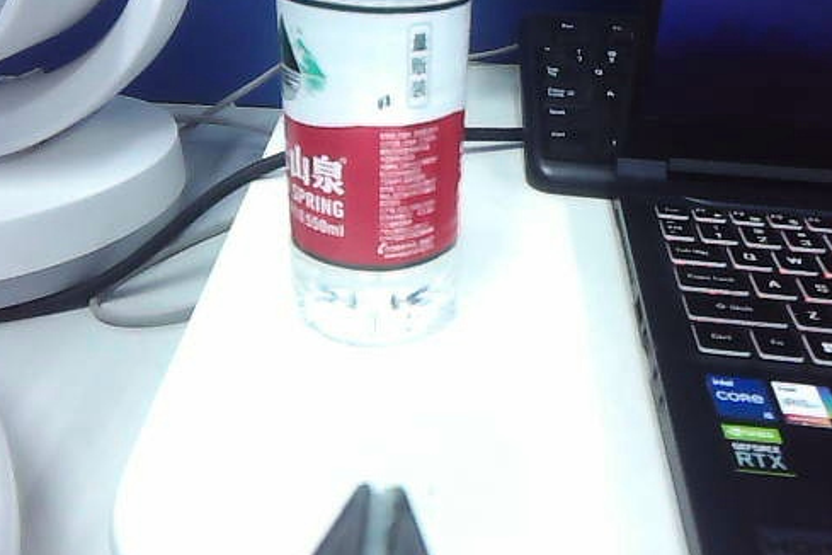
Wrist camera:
(1) Sideways move to line up with the white fan at (16, 29), please. Use a full sentence.
Solution: Measured sideways from the fingers, the position of the white fan at (16, 29) is 7 in left.
(2) Along the approach vector, what's the offset from the TCP to the white fan at (16, 29)? Use a full sentence.
Solution: Looking down the gripper's axis, the fingertips are behind the white fan at (16, 29) by 10 in.
